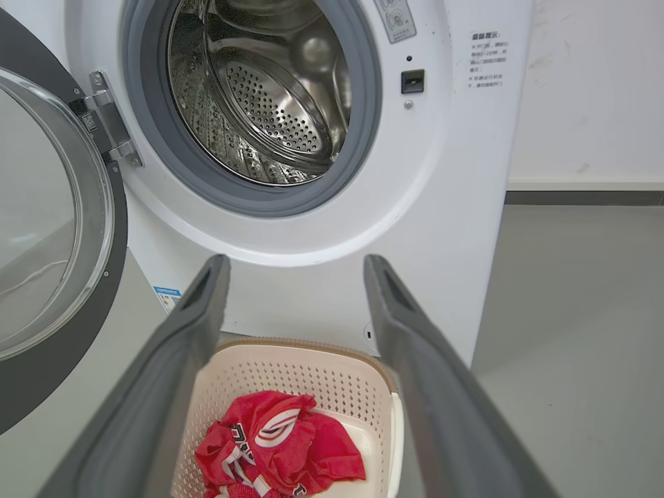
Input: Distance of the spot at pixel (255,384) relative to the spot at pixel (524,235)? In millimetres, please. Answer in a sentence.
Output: The distance separating the spot at pixel (524,235) and the spot at pixel (255,384) is roughly 740 millimetres.
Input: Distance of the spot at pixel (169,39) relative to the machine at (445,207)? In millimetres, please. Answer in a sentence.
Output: The distance separating the machine at (445,207) and the spot at pixel (169,39) is roughly 423 millimetres.
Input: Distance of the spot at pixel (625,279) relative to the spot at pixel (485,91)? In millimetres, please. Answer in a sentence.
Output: The distance separating the spot at pixel (485,91) and the spot at pixel (625,279) is roughly 659 millimetres.
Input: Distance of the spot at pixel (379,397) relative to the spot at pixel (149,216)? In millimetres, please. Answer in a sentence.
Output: The distance separating the spot at pixel (149,216) and the spot at pixel (379,397) is roughly 460 millimetres.
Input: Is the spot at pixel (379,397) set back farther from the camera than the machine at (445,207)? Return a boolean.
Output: True
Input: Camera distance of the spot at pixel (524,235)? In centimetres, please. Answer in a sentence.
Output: From the lens, the spot at pixel (524,235) is about 90.5 centimetres away.
